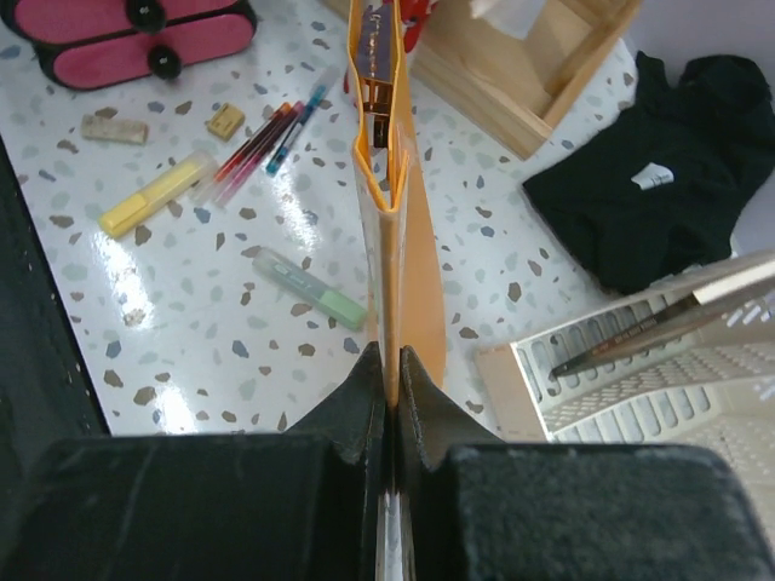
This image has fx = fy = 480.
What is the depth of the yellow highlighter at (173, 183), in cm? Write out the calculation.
Physical size ≈ 11.8 cm
Edge pixels: (105, 231), (212, 157)
Size in pixels = √((212 − 105)² + (231 − 157)²) = 130 px
Distance = focal length × physical size ÷ size in pixels = 480 × 11.8 ÷ 130 = 43.6 cm
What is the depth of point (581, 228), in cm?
50.3
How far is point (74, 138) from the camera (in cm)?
44.5
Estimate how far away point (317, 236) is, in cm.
47.6
